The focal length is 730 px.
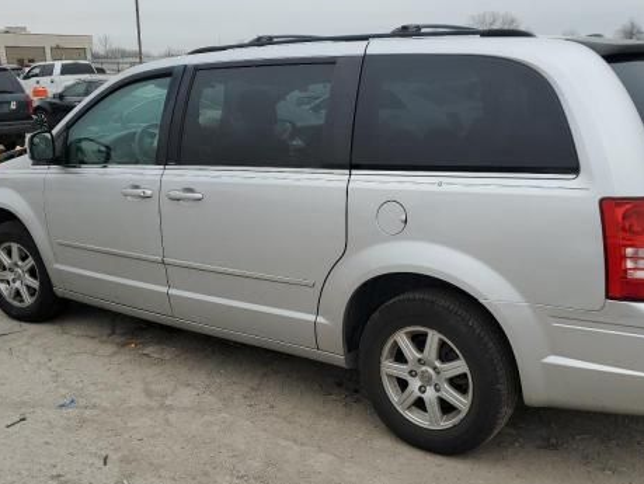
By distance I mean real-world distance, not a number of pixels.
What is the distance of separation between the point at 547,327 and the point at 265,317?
1.48m

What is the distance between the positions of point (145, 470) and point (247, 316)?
35.7 inches

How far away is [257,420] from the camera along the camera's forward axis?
3696 millimetres

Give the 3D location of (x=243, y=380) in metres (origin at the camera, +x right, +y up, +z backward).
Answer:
(-0.44, -0.78, -4.16)

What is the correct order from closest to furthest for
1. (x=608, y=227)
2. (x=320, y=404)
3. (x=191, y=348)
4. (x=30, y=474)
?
(x=608, y=227) < (x=30, y=474) < (x=320, y=404) < (x=191, y=348)

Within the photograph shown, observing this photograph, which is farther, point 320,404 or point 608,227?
point 320,404

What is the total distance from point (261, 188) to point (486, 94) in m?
1.20

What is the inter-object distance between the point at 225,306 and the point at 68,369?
118 centimetres

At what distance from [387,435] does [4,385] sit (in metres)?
2.20

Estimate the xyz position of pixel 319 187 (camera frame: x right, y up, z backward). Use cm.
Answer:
(-1, 25, -336)

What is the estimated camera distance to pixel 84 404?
3.93 metres

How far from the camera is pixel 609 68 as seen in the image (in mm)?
2788

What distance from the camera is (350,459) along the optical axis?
3288 millimetres

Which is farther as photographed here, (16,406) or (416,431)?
(16,406)

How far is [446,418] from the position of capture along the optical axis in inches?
126

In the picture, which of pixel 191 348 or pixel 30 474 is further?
pixel 191 348

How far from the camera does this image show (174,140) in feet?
13.2

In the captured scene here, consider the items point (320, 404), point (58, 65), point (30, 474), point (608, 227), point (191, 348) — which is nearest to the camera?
point (608, 227)

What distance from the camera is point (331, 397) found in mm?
3920

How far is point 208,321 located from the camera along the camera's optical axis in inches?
159

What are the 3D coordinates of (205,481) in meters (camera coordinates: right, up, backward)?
(-0.49, -1.02, -3.15)

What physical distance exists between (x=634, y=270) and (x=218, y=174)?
2104 millimetres

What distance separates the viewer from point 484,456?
3.26 m
